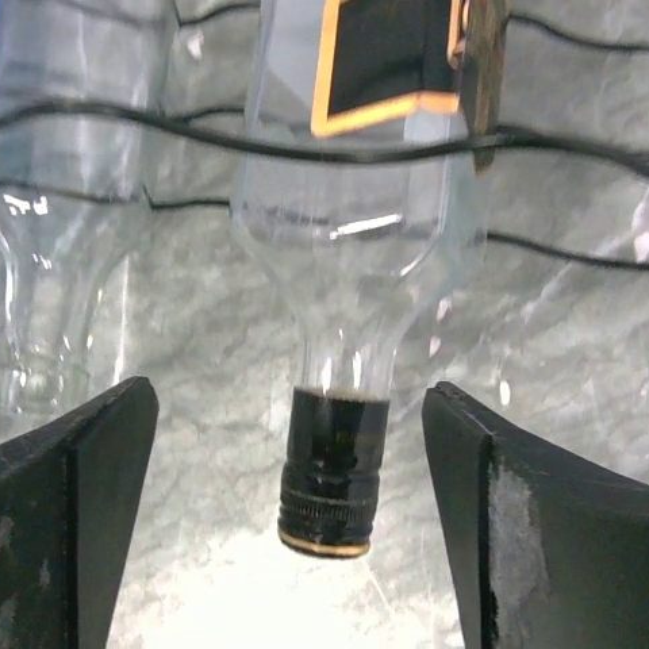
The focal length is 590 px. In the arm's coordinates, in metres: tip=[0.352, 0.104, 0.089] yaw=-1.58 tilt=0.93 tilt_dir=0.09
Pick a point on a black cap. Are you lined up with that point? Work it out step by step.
Black cap: pixel (335, 446)
Where the gripper would land if it went straight down: (303, 390)
Error right in the image ≈ 0.009 m
Error up in the image ≈ -0.015 m
Image right, in the arm's axes = (cos(yaw), sin(yaw)) = (cos(-1.58), sin(-1.58)) = (-0.009, -1.000)
Image up, in the arm's axes = (-sin(yaw), cos(yaw)) = (1.000, -0.009)
Move = error right · image right + error up · image up = 0.009 · (-0.009, -1.000) + (-0.015) · (1.000, -0.009) = (-0.015, -0.009) m
Goal = tip + move = (0.352, 0.104) + (-0.015, -0.009) = (0.337, 0.095) m
Length of the move = √((-0.015)² + (-0.009)²) = 0.017 m
Lined up (within 0.02 m)? 0.017 < 0.02, so yes
